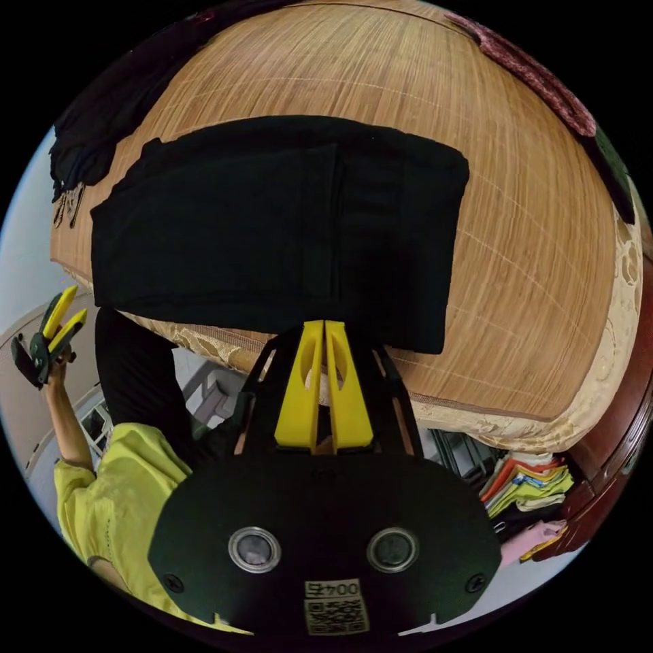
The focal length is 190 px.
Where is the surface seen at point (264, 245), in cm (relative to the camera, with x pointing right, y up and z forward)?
(-7.2, 9.6, 19.3)

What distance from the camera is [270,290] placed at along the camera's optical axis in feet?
0.704

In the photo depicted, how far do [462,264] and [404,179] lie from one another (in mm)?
125

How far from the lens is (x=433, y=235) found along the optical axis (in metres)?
0.167

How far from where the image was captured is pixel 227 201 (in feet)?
0.566

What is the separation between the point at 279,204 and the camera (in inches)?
6.82

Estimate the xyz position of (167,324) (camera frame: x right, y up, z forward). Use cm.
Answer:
(-29.1, 1.2, 26.9)

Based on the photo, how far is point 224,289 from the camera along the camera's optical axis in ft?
0.712

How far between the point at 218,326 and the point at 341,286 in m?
0.182

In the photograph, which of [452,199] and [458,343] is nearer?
[452,199]

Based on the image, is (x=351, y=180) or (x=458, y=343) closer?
(x=351, y=180)

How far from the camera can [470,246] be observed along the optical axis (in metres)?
0.184

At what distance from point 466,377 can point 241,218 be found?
0.386m

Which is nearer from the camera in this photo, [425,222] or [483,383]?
[425,222]

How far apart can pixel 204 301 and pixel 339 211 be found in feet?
0.685

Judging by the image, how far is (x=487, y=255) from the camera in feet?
0.602

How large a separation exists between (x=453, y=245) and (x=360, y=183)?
0.123 meters

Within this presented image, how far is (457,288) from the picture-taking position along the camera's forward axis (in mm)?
204

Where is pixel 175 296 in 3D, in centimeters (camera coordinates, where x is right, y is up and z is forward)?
(-22.6, 5.2, 22.3)

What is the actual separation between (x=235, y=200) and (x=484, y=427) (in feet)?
1.900

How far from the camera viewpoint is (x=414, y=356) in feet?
0.794
